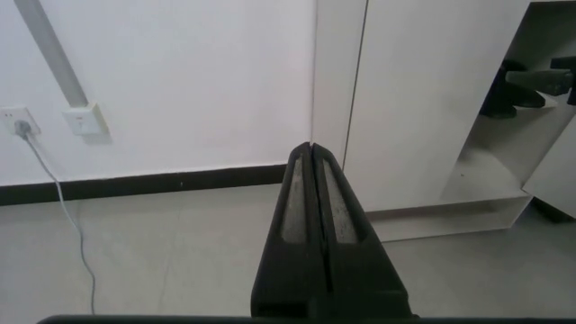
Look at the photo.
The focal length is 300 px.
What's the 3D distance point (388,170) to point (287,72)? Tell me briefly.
Somewhere around 31.1 cm.
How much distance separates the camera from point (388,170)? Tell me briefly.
55.5 cm from the camera.
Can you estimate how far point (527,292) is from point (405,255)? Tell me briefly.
27.1 cm or so.
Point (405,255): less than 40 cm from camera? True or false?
False
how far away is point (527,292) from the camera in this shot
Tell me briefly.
Depth: 65.0 cm.
